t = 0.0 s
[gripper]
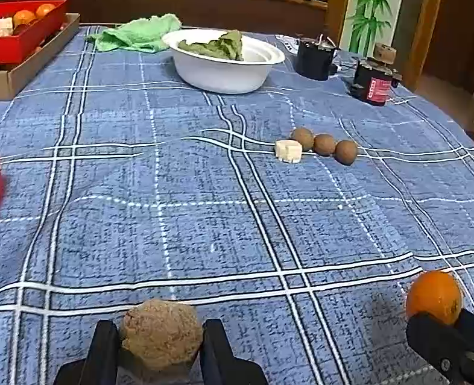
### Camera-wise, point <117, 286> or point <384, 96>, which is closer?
point <117, 286>

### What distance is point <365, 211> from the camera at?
11.8 inches

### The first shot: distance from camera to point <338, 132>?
16.3 inches

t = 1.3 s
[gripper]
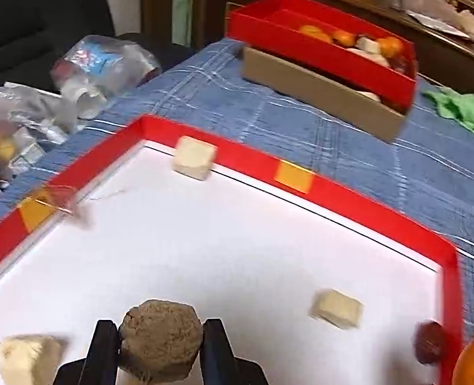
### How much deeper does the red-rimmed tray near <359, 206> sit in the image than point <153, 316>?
5.9 inches

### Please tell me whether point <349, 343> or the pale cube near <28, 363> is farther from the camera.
point <349, 343>

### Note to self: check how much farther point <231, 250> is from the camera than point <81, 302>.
2.0 inches

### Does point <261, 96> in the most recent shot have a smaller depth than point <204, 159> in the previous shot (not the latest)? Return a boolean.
false

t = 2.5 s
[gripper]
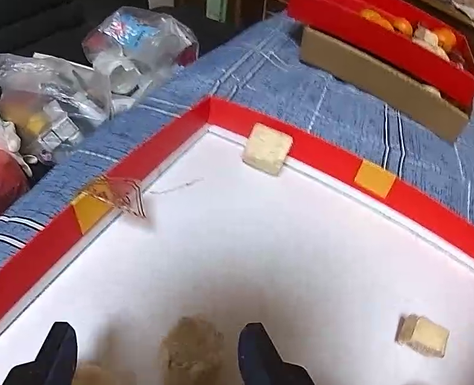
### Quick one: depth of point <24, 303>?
5.5 inches

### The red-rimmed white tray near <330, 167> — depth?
9.6 inches

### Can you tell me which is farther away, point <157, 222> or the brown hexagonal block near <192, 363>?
point <157, 222>

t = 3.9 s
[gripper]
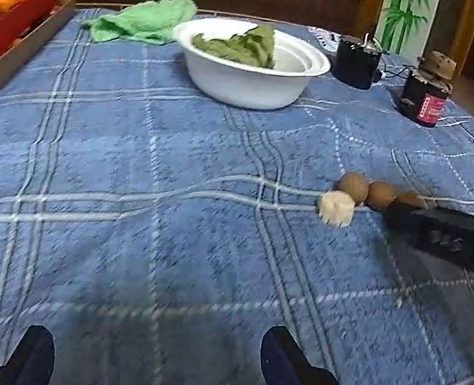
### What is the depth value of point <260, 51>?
13.5 inches

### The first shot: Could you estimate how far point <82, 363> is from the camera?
3.4 inches

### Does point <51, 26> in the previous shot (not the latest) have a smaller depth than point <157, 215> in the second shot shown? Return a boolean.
false

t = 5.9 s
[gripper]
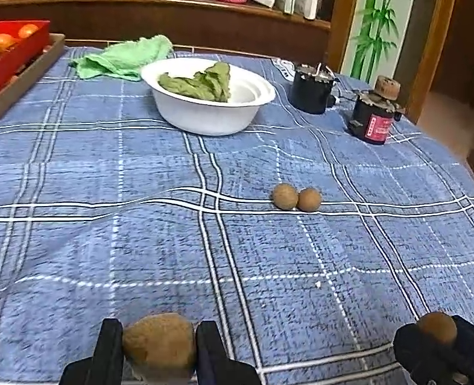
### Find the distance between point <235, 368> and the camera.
3.5 inches

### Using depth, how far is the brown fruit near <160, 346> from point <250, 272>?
6.2 inches

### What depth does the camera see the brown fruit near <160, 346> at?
4.2 inches

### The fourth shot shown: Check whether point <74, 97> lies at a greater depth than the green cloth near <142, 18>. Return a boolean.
false

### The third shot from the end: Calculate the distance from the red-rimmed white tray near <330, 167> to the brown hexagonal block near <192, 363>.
6.4 inches

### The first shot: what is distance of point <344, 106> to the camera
18.9 inches

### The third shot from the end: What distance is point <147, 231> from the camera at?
7.4 inches

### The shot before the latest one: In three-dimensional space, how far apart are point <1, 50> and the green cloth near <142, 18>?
7.8 inches

